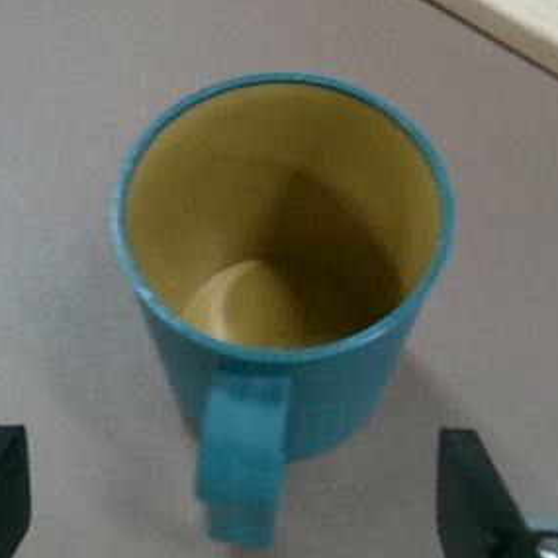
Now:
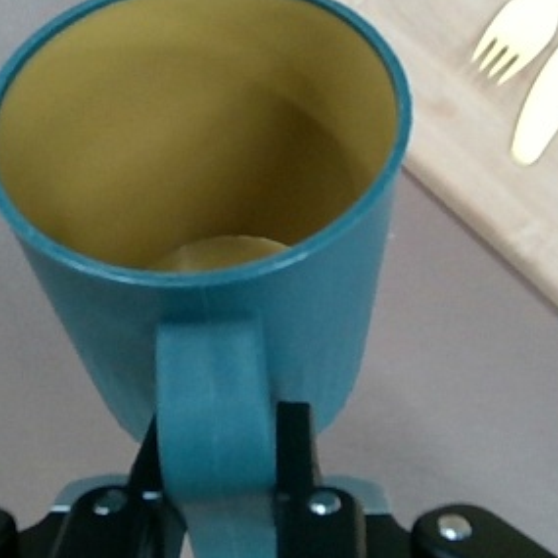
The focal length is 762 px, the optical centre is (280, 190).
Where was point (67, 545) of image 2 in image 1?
on the gripper
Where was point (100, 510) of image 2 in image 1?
on the gripper
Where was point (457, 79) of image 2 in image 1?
out of view
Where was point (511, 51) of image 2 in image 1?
out of view
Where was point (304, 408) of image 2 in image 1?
on the gripper
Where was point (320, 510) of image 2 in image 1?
on the gripper
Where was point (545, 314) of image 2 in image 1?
out of view
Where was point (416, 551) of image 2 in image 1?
on the gripper
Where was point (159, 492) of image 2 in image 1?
on the gripper
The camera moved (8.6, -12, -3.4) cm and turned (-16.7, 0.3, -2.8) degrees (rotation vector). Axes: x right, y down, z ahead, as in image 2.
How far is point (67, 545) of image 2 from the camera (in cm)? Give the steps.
In image 1: it moves with the camera, so can't triangulate
Estimated depth: about 10.7 cm
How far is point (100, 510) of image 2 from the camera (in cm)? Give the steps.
In image 1: it moves with the camera, so can't triangulate
Estimated depth: about 11.7 cm
